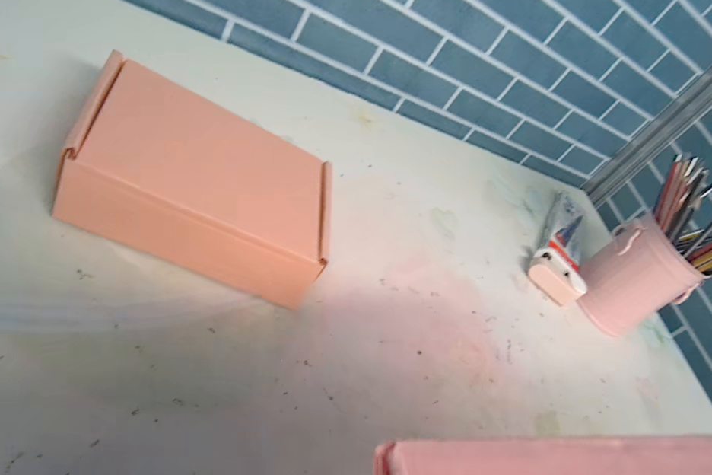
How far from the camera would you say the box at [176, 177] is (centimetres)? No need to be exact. 30 centimetres
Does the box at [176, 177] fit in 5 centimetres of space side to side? no
